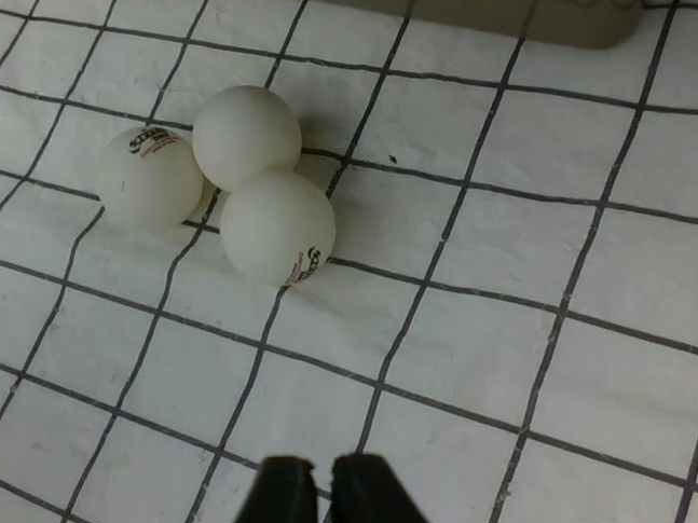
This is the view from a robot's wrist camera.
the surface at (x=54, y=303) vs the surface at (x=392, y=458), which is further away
The surface at (x=54, y=303).
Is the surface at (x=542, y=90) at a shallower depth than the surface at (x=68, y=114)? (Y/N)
Y.
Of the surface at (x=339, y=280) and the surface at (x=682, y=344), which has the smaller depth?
The surface at (x=682, y=344).
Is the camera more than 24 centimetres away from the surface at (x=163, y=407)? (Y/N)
Y.
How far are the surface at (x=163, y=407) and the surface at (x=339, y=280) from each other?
7.8 centimetres.
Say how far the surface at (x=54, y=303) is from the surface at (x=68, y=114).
9.1 centimetres.
